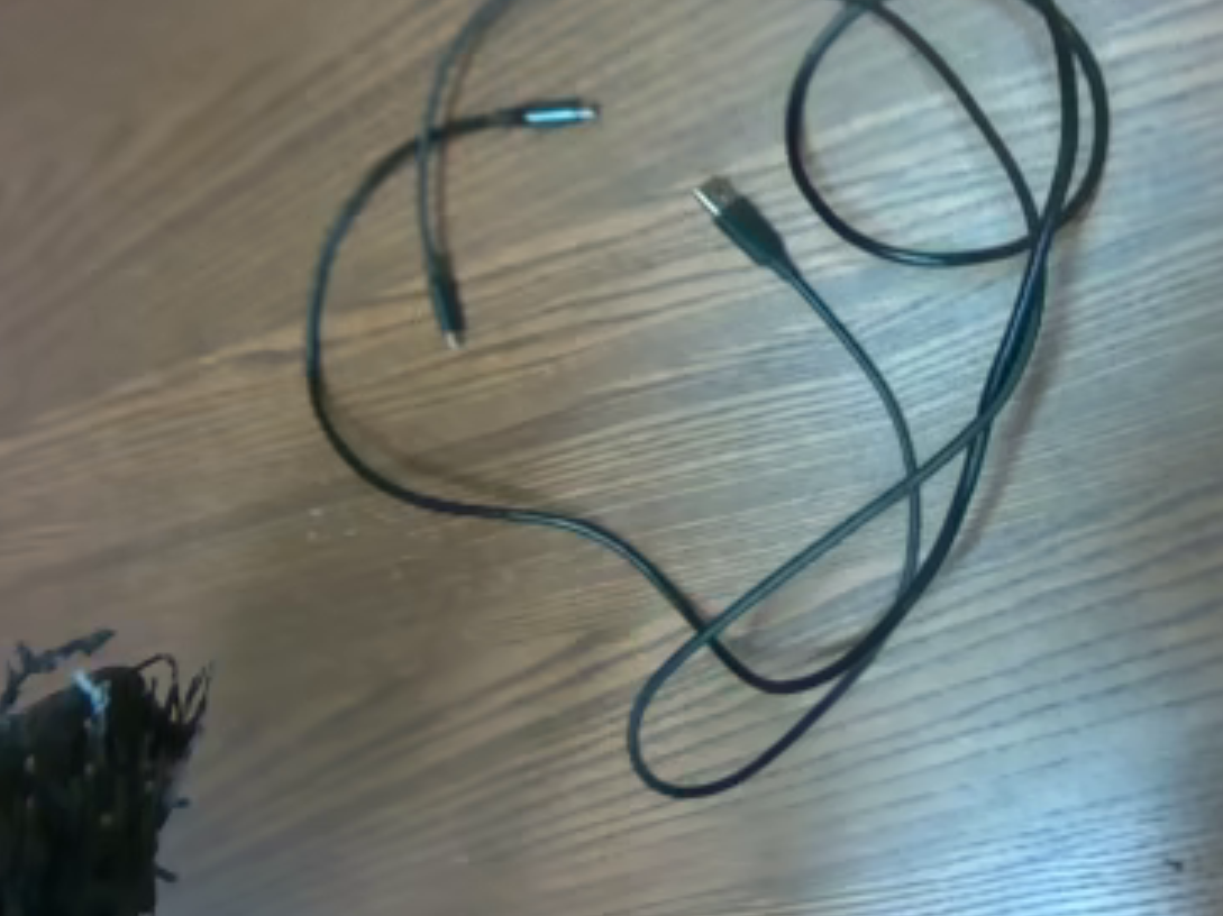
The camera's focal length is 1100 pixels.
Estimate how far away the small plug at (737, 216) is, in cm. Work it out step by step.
Physical size ≈ 4.8 cm
Endpoints: (703, 182), (789, 268)
Apparent size = √((789 − 703)² + (268 − 182)²) = 122 px
Distance = focal length × physical size ÷ apparent size = 1100 × 4.8 ÷ 122 = 43.3 cm
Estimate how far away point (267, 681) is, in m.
0.498
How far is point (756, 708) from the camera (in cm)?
43.2
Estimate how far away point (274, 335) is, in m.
0.495
